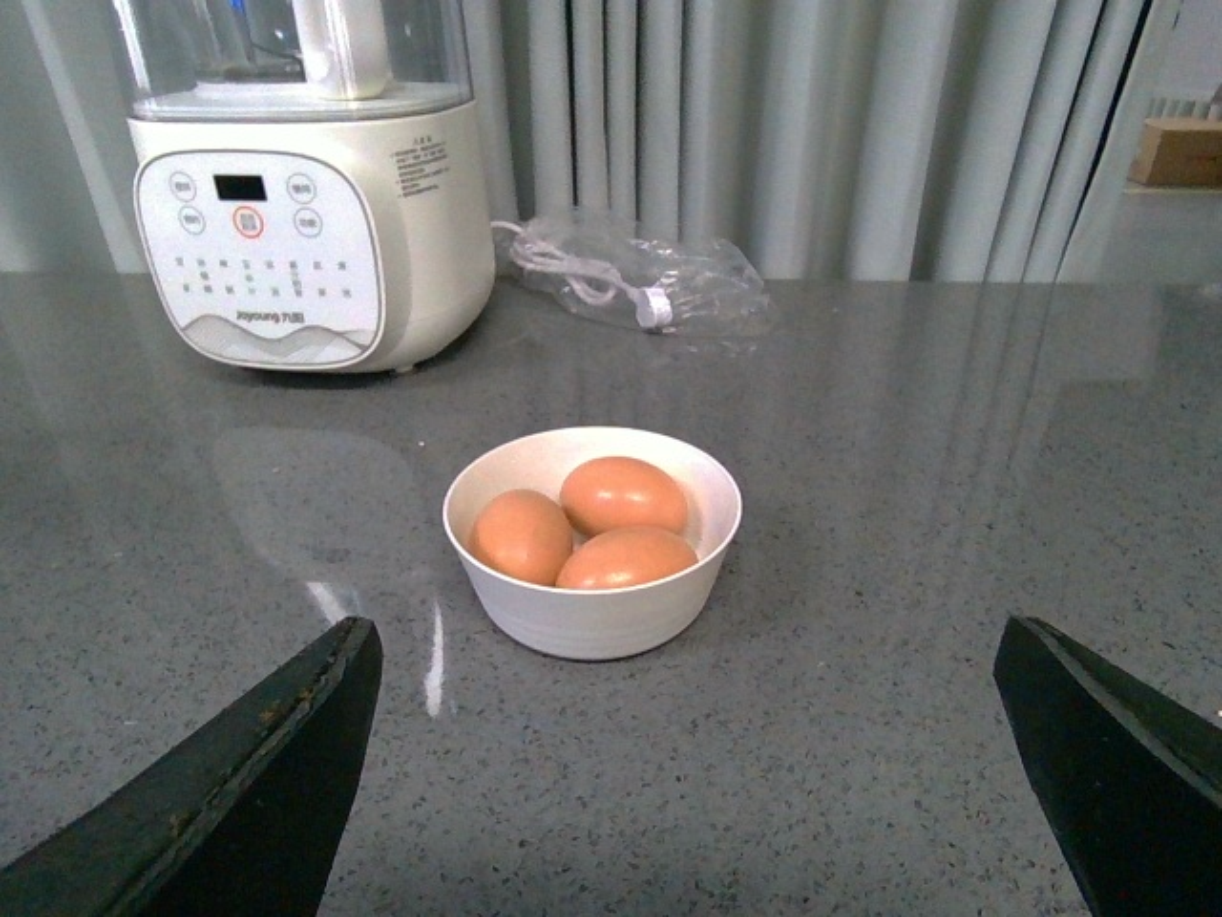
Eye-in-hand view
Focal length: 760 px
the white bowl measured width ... 109mm
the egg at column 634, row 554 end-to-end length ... 48mm
